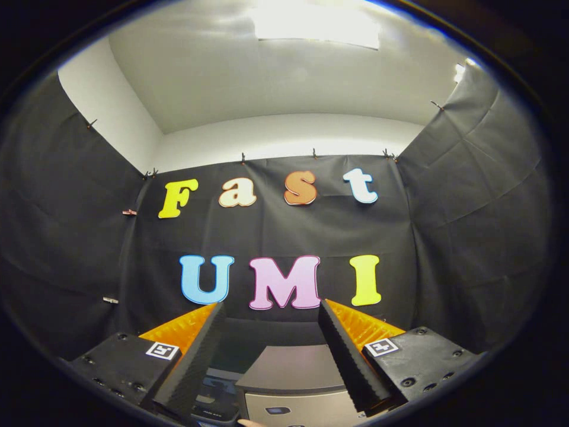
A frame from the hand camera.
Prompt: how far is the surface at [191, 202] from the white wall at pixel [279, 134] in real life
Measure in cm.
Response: 147.9

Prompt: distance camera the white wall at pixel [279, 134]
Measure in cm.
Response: 209.4

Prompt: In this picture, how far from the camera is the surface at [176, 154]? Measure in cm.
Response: 207.9

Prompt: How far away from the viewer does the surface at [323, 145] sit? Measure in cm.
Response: 196.7

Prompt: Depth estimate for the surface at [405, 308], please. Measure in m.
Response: 0.697

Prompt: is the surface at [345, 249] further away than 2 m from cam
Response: No.

